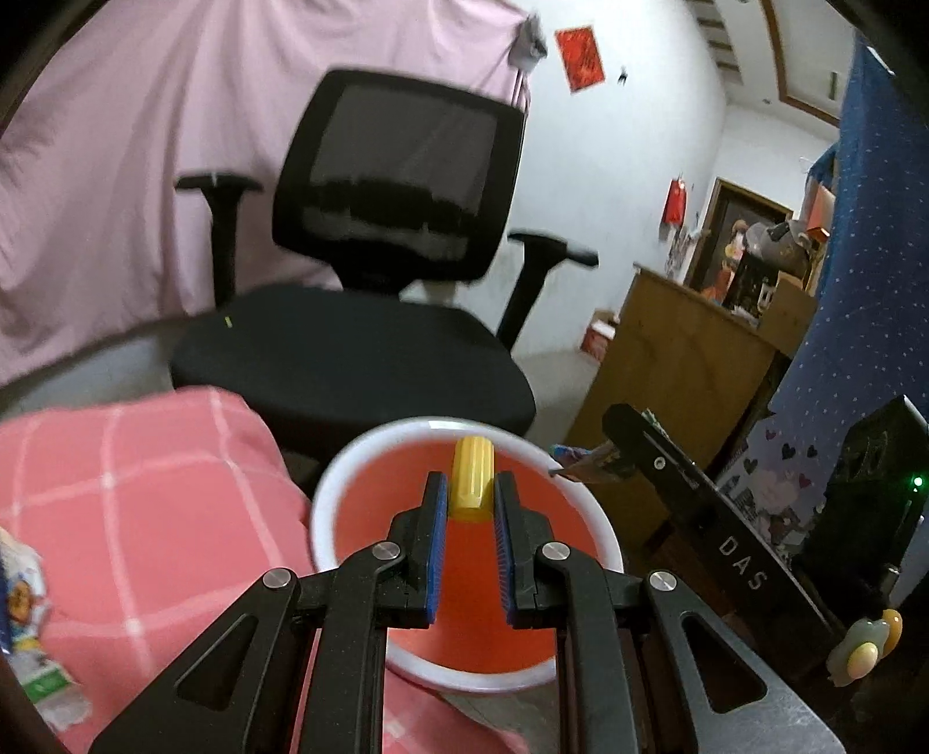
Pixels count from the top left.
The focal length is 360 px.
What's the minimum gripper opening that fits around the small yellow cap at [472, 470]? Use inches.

0.6 in.

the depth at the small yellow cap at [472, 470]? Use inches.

4.7 in.

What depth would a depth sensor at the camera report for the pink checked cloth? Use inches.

6.2 in.

